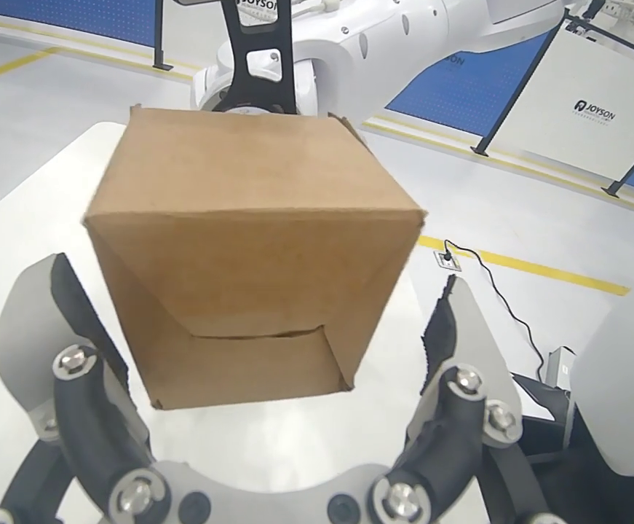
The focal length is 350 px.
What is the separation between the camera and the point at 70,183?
1.521ft

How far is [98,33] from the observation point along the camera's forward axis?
8.336ft

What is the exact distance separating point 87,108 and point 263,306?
244.4cm

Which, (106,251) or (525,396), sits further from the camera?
(525,396)

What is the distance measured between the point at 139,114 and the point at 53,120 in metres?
2.23

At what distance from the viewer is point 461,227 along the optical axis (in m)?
2.17

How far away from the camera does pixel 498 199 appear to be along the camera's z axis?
2.63m

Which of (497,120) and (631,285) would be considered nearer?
(631,285)

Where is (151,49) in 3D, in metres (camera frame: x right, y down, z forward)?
(-1.332, -1.736, 2.647)

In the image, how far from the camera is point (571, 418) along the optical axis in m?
0.64

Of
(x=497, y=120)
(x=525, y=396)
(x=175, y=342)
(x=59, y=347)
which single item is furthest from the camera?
(x=497, y=120)

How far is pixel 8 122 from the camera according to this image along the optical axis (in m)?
1.58

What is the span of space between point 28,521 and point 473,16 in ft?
1.43

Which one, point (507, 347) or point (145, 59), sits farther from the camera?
point (145, 59)

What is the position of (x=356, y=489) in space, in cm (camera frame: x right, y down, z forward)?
(0.7, 4.0, 6.1)

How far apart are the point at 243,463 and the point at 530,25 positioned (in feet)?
1.58

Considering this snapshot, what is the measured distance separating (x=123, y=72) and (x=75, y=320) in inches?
122.23

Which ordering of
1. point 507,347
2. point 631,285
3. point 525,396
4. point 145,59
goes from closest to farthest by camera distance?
point 525,396 → point 507,347 → point 631,285 → point 145,59

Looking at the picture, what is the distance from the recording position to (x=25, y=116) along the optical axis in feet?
5.43

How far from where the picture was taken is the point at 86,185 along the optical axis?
47.1 centimetres

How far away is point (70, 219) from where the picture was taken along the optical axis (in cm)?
41.4

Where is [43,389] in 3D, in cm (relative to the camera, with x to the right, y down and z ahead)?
(-6.5, 3.1, 7.4)

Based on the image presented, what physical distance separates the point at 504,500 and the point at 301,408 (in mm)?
291
